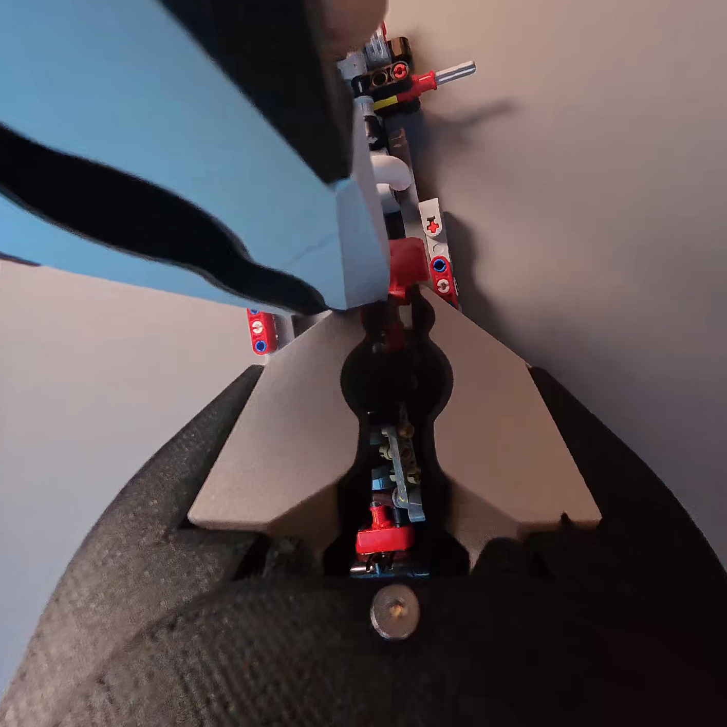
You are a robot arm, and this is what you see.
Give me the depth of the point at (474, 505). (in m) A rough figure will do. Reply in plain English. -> Relative to the camera, the point at (474, 505) sits at a depth of 0.07 m.
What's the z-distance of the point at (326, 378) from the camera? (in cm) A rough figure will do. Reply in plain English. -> The distance from the camera to the point at (326, 378) is 9 cm.
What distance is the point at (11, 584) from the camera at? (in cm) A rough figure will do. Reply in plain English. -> From the viewpoint of this photo, the point at (11, 584) is 26 cm away.
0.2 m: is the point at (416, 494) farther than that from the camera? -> No.
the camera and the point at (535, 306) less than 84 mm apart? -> No.
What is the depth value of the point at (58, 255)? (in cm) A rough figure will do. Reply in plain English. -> The z-distance from the camera to the point at (58, 255) is 7 cm.
